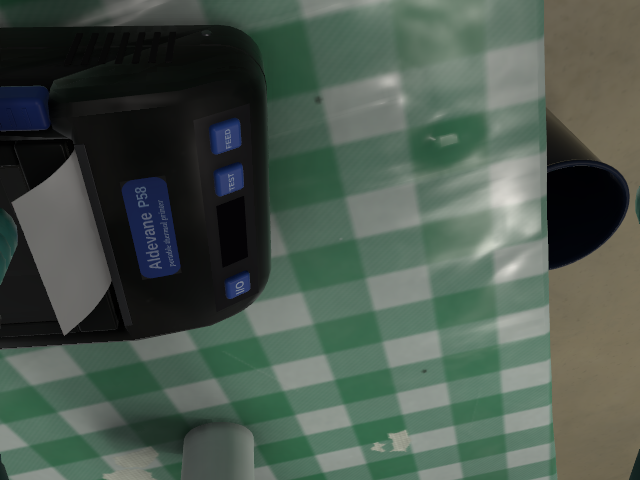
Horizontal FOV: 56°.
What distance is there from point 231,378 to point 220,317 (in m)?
0.122

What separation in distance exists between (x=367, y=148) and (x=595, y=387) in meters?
1.887

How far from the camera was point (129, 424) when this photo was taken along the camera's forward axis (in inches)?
14.87

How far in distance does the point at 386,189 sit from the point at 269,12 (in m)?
0.096

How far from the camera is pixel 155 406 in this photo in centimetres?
36.8

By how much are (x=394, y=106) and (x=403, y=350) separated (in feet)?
0.540

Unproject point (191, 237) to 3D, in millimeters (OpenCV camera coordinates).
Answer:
(-45, -1, 213)

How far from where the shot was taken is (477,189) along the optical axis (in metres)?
0.280

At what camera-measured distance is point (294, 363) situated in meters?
0.354

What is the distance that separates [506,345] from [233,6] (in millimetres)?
255

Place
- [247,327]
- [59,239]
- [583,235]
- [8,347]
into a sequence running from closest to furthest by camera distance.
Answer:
[59,239]
[8,347]
[247,327]
[583,235]

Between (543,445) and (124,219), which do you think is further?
(543,445)

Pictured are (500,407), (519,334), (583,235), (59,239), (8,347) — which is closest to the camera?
(59,239)

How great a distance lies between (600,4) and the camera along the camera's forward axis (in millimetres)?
1034

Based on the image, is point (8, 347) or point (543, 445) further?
point (543, 445)

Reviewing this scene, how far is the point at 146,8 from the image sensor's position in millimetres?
209

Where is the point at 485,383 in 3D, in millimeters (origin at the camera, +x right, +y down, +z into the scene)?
(107, 93, 392)

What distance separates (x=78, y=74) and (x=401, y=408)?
30.0cm

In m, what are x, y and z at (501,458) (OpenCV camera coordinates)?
(0.139, 0.167, 0.466)

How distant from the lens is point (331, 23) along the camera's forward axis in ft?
0.720

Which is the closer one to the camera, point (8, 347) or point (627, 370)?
point (8, 347)

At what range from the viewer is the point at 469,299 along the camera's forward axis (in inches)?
13.12

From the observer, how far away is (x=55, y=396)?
35.0cm
